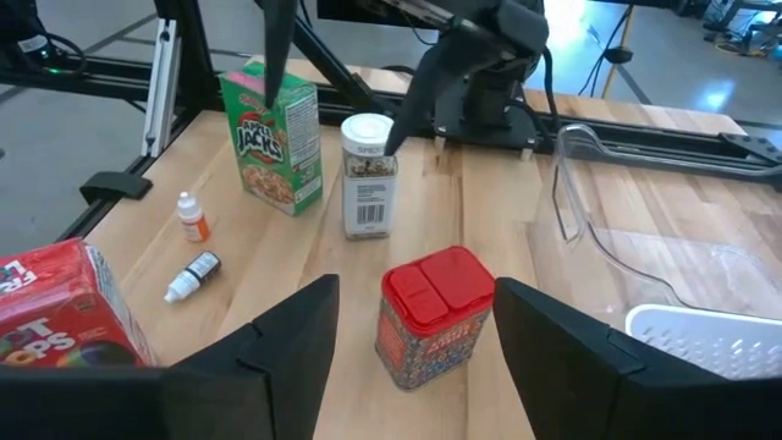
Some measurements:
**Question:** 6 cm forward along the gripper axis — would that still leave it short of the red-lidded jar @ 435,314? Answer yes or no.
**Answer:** Yes.

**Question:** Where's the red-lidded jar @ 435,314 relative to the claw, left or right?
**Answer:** Right.

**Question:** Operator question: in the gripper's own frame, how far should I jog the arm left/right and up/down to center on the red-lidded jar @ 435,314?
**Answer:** Right by 1.6 cm; down by 7.1 cm.

